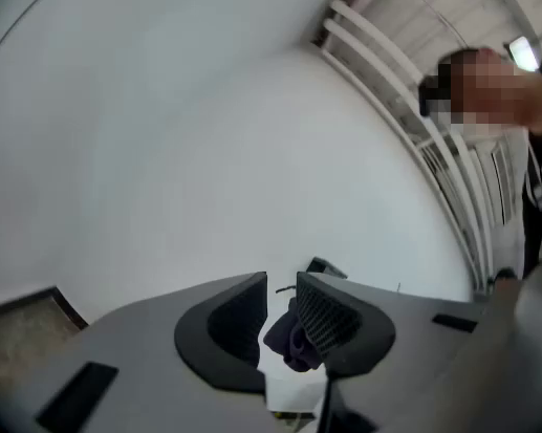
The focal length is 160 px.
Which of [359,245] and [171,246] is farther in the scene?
[359,245]

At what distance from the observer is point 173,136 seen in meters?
0.630

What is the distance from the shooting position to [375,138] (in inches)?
32.09

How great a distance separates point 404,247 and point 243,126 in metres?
1.205

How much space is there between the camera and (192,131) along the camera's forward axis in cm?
64.8

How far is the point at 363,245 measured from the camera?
0.785 m

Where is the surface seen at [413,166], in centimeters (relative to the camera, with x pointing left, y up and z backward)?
(-104.4, 34.5, -86.0)

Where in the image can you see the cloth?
[293,341]

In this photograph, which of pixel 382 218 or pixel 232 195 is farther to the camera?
pixel 382 218

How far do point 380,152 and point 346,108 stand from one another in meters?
0.357

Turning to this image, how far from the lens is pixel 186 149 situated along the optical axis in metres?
0.644

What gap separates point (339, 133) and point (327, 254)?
26.39 inches

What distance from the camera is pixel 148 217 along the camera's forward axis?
611 millimetres

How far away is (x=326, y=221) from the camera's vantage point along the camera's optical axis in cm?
75.4

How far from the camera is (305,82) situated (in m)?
0.748

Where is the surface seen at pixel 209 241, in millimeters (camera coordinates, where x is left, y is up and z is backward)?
(265, -110, -663)

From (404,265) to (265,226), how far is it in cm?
94.7

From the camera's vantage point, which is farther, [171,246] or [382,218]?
[382,218]
